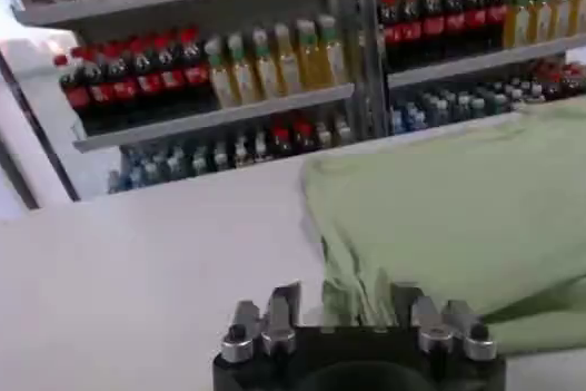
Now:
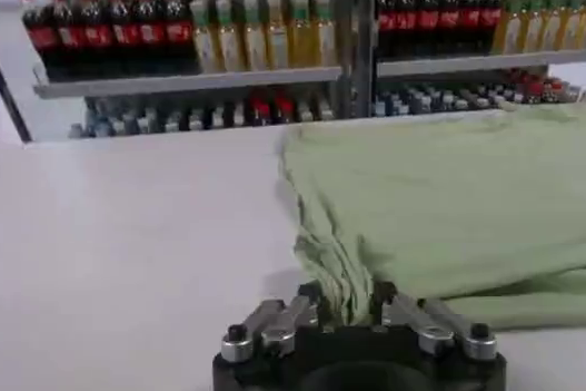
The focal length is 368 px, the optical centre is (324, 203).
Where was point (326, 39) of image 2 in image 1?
[335, 60]
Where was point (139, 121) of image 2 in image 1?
[169, 161]
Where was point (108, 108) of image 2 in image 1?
[140, 152]
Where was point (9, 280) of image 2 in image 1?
[75, 333]
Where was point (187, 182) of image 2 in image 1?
[218, 224]
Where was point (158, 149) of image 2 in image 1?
[189, 195]
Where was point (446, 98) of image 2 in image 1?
[462, 99]
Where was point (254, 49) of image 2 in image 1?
[267, 79]
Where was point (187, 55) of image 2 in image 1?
[206, 94]
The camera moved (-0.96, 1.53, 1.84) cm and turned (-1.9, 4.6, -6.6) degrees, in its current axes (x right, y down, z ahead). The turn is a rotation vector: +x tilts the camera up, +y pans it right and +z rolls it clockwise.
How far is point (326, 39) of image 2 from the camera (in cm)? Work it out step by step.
Match in image 1: (335, 60)
Lens distortion: small
With the camera's turn undone = (335, 60) rotated by (1.9, -4.6, 6.6) degrees = (323, 46)
Parallax in y = 46 - 39 = 7 px, too small to triangulate
Estimated depth ≈ 110.5 cm
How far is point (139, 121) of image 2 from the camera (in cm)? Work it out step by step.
Match in image 1: (169, 161)
Lens distortion: small
With the camera's turn undone = (169, 161) rotated by (1.9, -4.6, 6.6) degrees = (139, 127)
Parallax in y = 127 - 121 = 6 px, too small to triangulate
Estimated depth ≈ 114.2 cm
